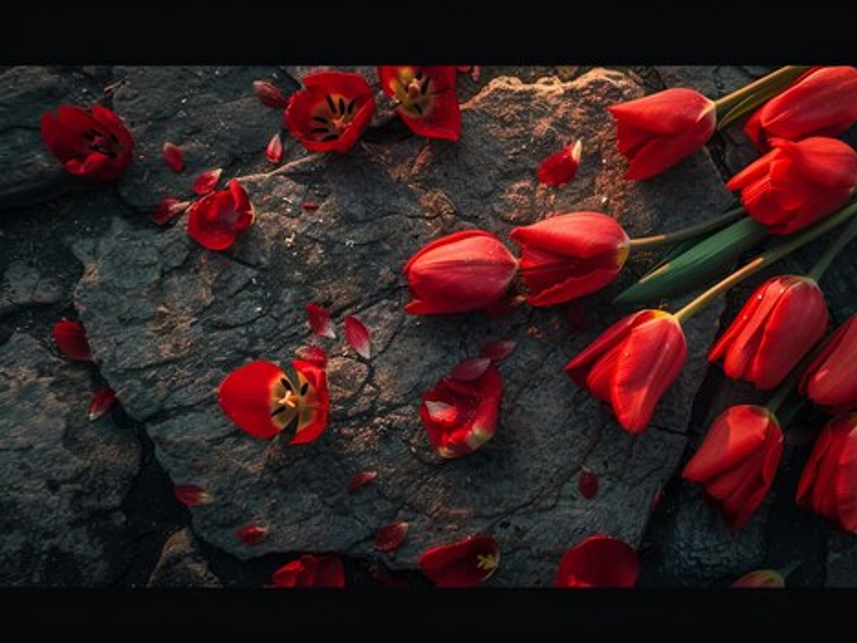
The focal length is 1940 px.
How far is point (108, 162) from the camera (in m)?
0.956
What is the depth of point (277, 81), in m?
0.996
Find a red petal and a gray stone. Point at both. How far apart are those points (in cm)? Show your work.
Red petal: pixel (599, 565), depth: about 91.3 cm
Gray stone: pixel (374, 400), depth: about 93.1 cm
Offset in the image plane: about 13.3 cm
Depth offset = 93.1 - 91.3 = 1.8 cm
Total distance = sqrt(offset in the image plane^2 + depth offset^2) = sqrt(13.3^2 + 1.8^2) = 13.4 cm
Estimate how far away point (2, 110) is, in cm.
97.7
